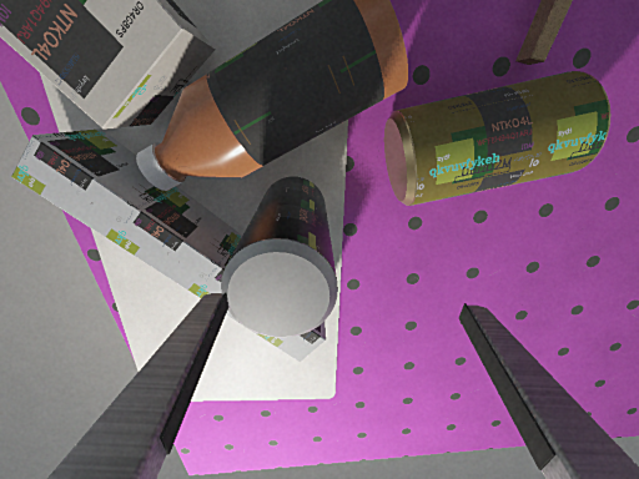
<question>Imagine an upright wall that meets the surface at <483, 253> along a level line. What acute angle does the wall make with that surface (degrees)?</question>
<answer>90</answer>
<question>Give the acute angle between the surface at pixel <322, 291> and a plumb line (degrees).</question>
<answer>88</answer>
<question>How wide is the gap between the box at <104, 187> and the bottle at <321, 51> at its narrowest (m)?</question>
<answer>0.01</answer>
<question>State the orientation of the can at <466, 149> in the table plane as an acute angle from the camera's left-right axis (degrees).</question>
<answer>12</answer>
